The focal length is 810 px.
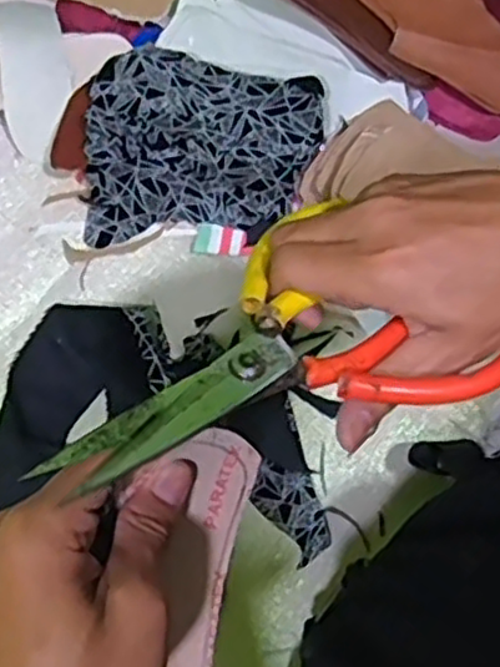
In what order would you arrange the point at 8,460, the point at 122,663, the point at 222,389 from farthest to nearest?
the point at 8,460
the point at 222,389
the point at 122,663

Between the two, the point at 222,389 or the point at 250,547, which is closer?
the point at 222,389

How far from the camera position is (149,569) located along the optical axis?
0.901 feet

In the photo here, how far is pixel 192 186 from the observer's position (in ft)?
2.02

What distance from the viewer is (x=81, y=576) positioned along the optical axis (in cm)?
26.3

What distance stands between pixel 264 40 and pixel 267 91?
0.224 ft

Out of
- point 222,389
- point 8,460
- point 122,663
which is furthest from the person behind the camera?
point 8,460

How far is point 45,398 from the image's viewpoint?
23.23 inches

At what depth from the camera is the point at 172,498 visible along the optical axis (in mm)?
301

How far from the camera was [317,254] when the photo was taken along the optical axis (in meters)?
0.32

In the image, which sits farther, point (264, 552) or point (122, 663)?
point (264, 552)

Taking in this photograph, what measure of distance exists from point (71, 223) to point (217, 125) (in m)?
0.14

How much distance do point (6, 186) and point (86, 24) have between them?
15.0 cm

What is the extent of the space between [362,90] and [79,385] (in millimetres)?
309

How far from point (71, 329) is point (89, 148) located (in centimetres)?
13.5

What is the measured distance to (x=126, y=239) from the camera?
623 millimetres

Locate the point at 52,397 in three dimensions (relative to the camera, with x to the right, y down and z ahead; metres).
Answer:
(-0.145, 0.047, 0.591)

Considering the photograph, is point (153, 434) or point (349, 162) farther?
point (349, 162)

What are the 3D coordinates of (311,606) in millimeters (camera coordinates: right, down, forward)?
(43, 191, 569)

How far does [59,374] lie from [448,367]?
353mm

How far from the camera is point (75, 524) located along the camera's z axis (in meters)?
0.27

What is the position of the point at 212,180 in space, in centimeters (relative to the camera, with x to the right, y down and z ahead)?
(-2.8, -11.6, 61.1)

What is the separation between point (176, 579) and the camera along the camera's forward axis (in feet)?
1.07
